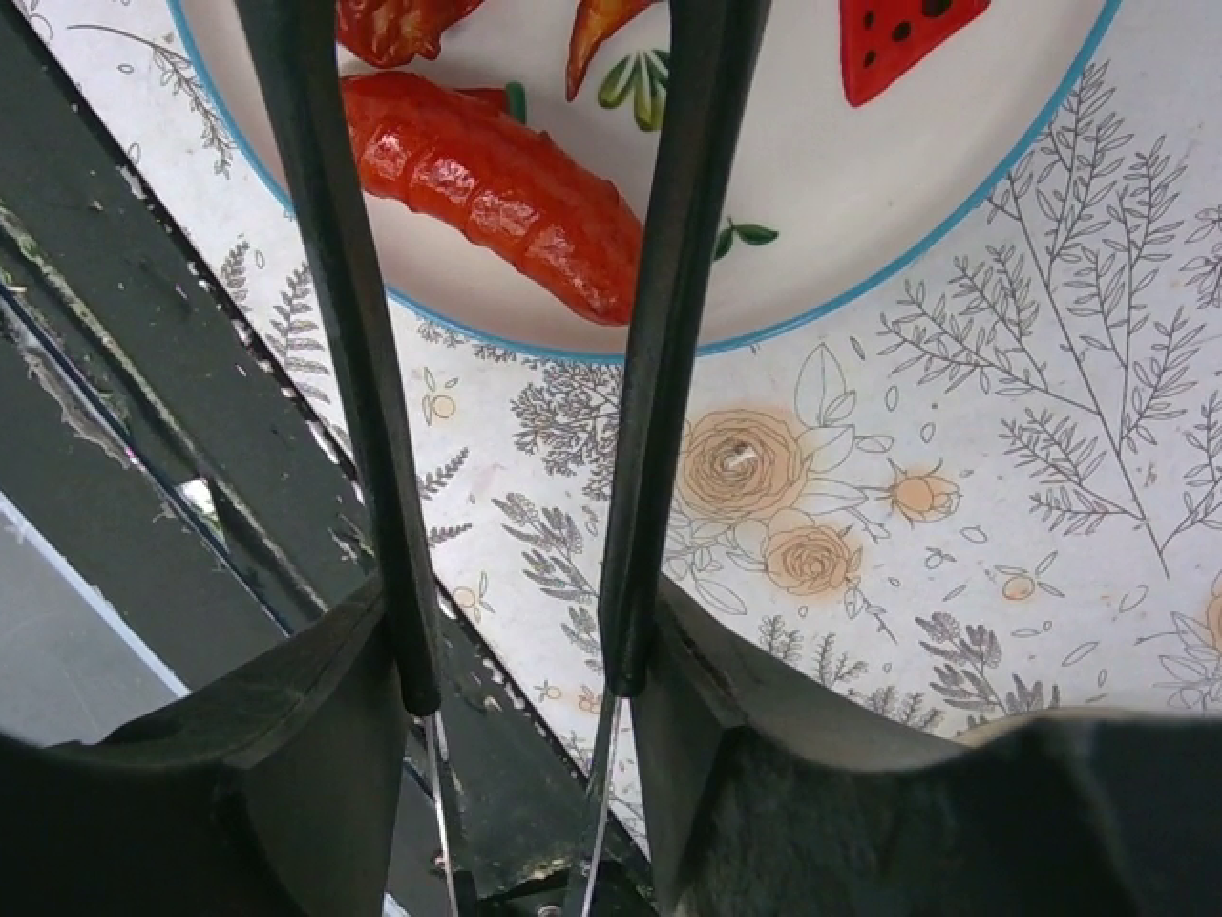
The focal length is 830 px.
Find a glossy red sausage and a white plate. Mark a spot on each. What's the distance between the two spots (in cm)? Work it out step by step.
Glossy red sausage: at (474, 170), depth ≈ 18.3 cm
White plate: at (858, 180), depth ≈ 19.6 cm
Gap across the image ≈ 9.1 cm
Depth gap = 19.6 - 18.3 = 1.3 cm
Distance = sqrt(gap across the image^2 + depth gap^2) = sqrt(9.1^2 + 1.3^2) = 9.2 cm
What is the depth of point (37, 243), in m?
0.245
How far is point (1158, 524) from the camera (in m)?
0.239
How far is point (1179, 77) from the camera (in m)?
0.185
